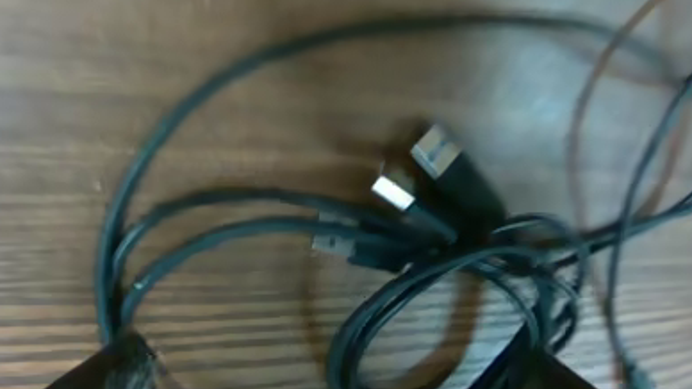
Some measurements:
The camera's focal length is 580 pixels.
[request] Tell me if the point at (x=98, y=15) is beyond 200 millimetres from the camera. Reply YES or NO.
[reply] NO
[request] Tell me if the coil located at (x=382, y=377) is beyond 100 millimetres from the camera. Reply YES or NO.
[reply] YES
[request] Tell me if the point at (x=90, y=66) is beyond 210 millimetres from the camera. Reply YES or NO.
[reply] NO
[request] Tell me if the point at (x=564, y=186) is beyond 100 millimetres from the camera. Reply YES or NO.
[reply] YES
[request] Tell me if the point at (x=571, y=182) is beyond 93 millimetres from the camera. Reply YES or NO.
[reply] YES
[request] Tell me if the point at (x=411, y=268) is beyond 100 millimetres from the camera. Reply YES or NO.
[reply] YES
